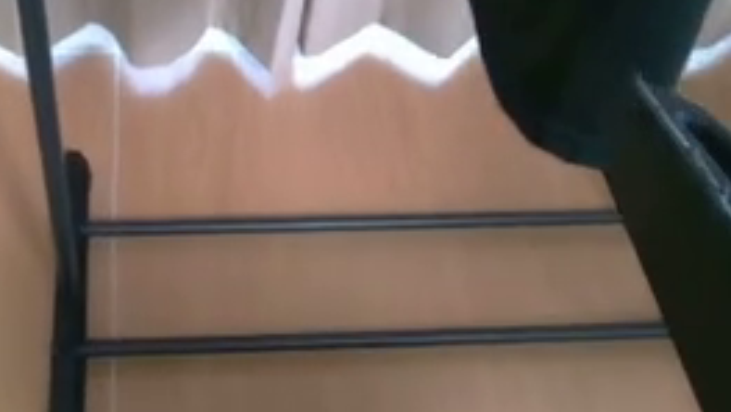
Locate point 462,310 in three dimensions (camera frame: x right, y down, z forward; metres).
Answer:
(0.118, 0.131, 1.188)

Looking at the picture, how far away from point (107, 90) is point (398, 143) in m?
0.434

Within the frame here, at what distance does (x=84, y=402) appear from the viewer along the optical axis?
101.3 centimetres

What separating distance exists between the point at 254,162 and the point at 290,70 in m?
0.162

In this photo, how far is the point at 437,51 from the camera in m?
1.343

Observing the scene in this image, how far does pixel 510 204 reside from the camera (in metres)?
1.313

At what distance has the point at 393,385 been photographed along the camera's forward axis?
1103 millimetres

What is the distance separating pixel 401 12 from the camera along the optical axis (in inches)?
50.38

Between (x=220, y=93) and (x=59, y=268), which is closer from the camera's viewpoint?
(x=59, y=268)

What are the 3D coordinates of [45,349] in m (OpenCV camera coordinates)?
(-0.380, 0.173, 1.042)

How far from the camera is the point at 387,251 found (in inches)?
47.97

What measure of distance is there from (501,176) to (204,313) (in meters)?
0.484

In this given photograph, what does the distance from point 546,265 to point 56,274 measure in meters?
0.636

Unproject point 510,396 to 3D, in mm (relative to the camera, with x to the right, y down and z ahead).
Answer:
(165, 224, 1123)

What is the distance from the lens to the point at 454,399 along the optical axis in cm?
110.6

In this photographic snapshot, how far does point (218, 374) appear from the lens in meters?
1.066

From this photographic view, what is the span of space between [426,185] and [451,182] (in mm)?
38

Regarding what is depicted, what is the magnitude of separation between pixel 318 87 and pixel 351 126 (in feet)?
0.275

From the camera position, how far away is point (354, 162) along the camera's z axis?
1295 mm
